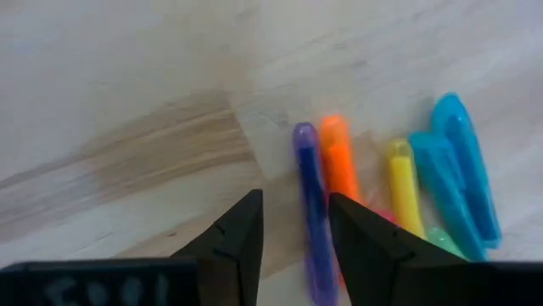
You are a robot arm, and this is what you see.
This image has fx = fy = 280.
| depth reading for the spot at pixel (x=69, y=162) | 0.096 meters |
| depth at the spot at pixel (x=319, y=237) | 0.118 meters |
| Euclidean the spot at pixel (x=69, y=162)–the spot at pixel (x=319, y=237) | 0.100 meters |
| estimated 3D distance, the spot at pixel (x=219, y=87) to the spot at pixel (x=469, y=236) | 0.135 meters |
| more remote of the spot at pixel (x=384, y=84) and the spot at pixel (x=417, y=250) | the spot at pixel (x=384, y=84) |
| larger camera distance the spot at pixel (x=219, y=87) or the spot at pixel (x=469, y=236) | the spot at pixel (x=469, y=236) |
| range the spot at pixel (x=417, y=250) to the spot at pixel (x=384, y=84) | 0.069 meters |
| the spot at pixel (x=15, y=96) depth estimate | 0.087 meters |
